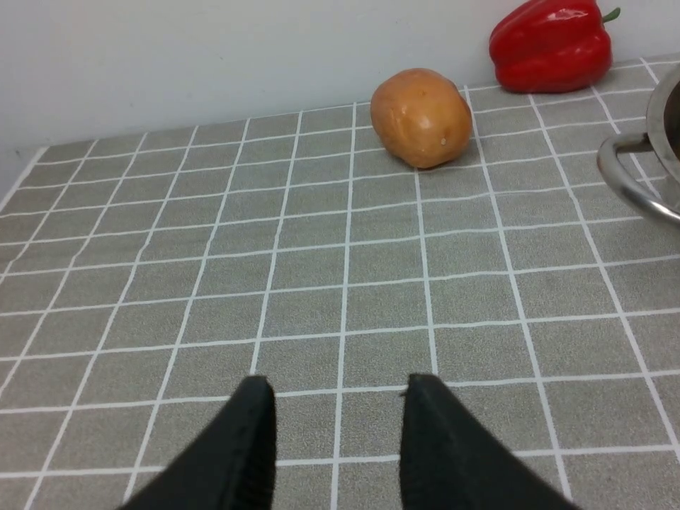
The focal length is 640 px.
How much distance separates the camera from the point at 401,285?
The camera sees the point at 401,285 at a depth of 354 mm.
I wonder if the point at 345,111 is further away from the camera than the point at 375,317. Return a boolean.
True
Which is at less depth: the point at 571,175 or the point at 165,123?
Measured from the camera, the closer of the point at 571,175 and the point at 165,123 is the point at 571,175.
